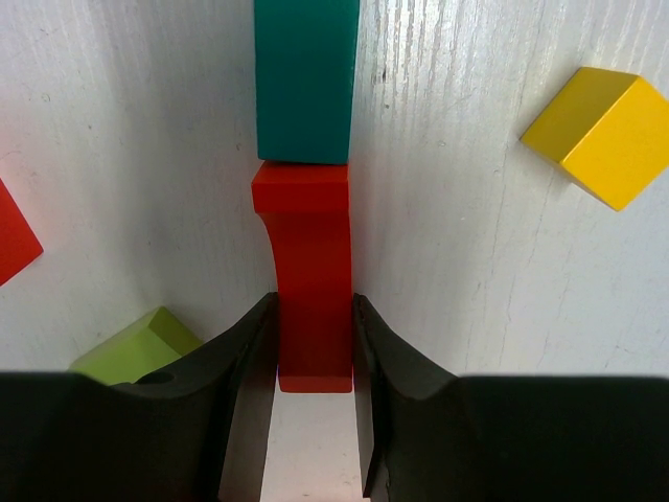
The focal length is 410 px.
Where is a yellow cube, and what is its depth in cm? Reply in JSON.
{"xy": [602, 130], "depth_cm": 9.9}
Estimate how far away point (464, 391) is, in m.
0.035
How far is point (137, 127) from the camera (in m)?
0.119
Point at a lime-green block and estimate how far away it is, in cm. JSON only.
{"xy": [154, 340], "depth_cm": 14.4}
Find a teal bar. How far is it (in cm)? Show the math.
Pixel: (305, 37)
Edges: (256, 82), (352, 82)
Size in pixels = 352 - 256 = 96 px
Real size ~ 2.4 cm
Distance = focal length * real size / size in pixels = 410 * 2.4 / 96 = 10.2 cm
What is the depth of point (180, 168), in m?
0.126
